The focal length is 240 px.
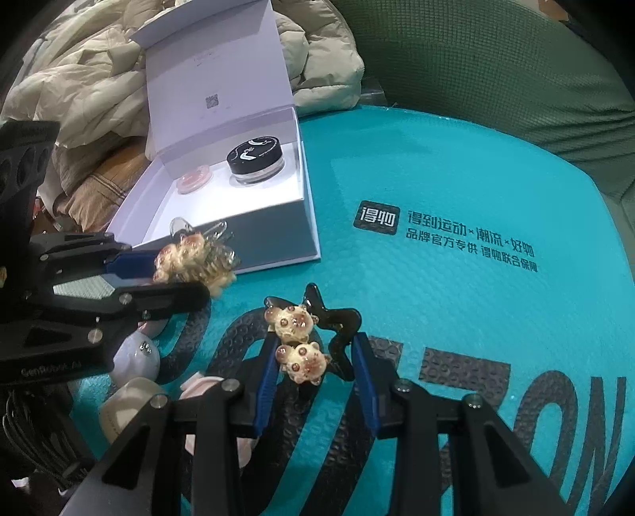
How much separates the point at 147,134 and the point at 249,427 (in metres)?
0.497

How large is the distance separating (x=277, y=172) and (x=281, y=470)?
288 mm

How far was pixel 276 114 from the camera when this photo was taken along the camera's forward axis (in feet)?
0.900

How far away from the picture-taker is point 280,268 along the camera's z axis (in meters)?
0.197

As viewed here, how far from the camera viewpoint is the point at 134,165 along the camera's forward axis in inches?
12.57

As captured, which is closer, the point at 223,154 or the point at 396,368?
the point at 396,368

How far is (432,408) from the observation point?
63 mm

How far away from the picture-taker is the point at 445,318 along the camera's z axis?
153mm

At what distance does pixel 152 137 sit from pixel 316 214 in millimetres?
319

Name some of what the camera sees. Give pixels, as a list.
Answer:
- beige quilted jacket [91,79]

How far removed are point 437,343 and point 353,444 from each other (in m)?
0.085

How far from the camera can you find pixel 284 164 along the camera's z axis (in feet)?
0.908

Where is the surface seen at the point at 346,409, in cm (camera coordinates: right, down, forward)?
(2.0, 8.3, 13.4)

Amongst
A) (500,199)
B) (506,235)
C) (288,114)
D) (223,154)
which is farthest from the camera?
(223,154)

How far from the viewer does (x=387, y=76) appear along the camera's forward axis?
1.104 ft

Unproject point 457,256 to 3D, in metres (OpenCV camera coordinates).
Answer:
(0.118, -0.015, 0.177)

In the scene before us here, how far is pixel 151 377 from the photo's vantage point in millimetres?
144

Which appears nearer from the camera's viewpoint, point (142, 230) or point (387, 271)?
point (387, 271)
